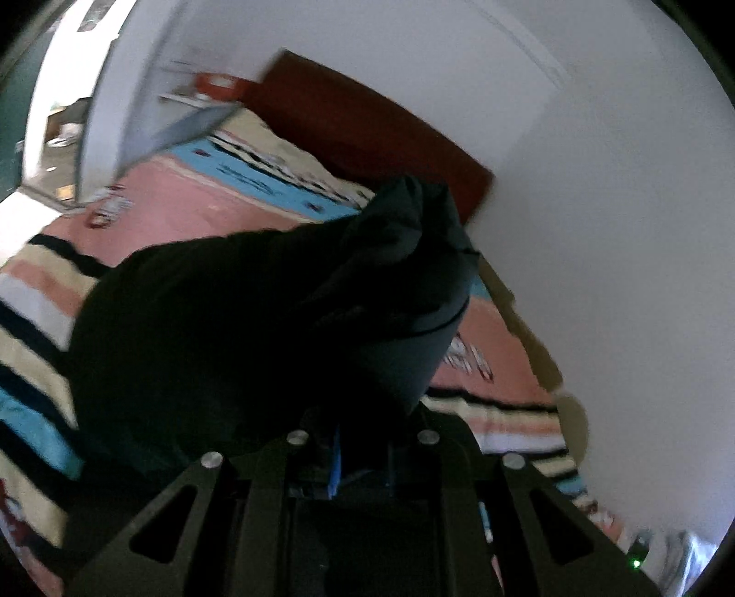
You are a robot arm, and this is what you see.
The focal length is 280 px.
- closer one? the surface at (477, 420) / the surface at (392, 73)
Reply in plain English.
- Pretty sure it's the surface at (477, 420).
- how far away is the surface at (570, 434) from the surface at (263, 205)
A rough figure will do. Reply in plain English.
- ~125 cm
- Estimate the true distance between the surface at (477, 420) and the surface at (392, 73). A rough figure will do. Reply in plain English.
- The distance is about 163 cm.
- does the camera sit more than 53 cm from the surface at (570, 434)
Write 1 for yes and 0 for no.
- 1
- Nearer to camera: the surface at (263, 205), or the surface at (186, 215)? Reply in plain English.
- Going with the surface at (186, 215).
- Tell me how far into the scene the surface at (385, 115) sits, measured from the camera. A rough figure will do. Reply in plain English.
- About 121 cm from the camera.
- So is the surface at (357, 139) further from the camera than 300 cm, would you say? Write 1 for yes and 0 for no.
- 0
